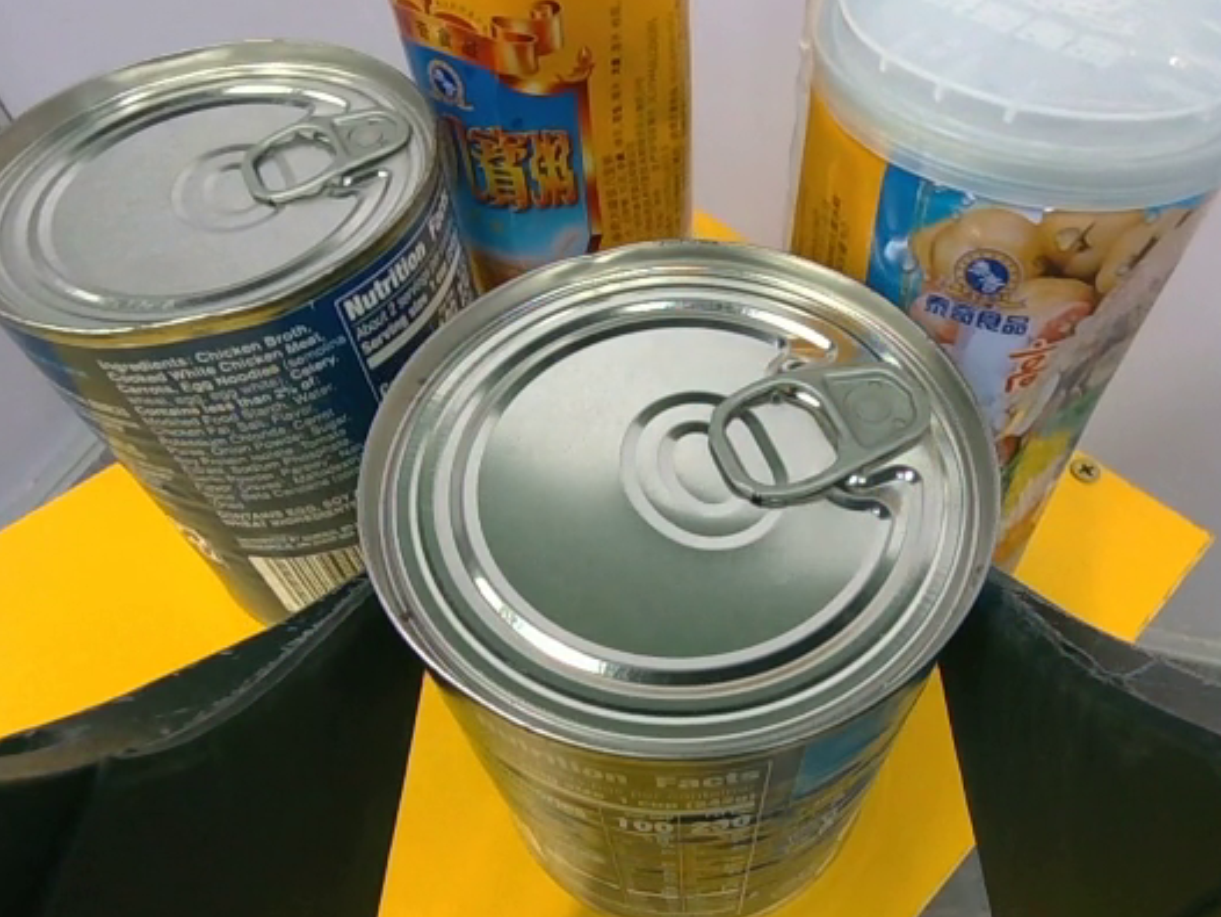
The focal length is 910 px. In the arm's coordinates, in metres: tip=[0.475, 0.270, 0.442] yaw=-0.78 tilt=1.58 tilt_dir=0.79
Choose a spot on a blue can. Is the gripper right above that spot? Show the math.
Blue can: at (683, 521)
Spot straight below the gripper: (682, 578)
Error right in the image ≈ 0.000 m
Error up in the image ≈ -0.013 m (measured in the arm's xy plane; from this camera angle, the point appears above the landing spot)
Image right, in the arm's axes = (cos(yaw), sin(yaw)) = (cos(-0.78), sin(-0.78)) = (0.711, -0.703)
Image up, in the arm's axes = (-sin(yaw), cos(yaw)) = (0.703, 0.711)
Move = error right · image right + error up · image up = 0.000 · (0.711, -0.703) + (-0.013) · (0.703, 0.711) = (-0.009, -0.009) m
Goal = tip + move = (0.475, 0.270) + (-0.009, -0.009) = (0.466, 0.261) m
Length of the move = √((-0.009)² + (-0.009)²) = 0.013 m
Lined up (within 0.02 m)? 0.013 < 0.02, so yes
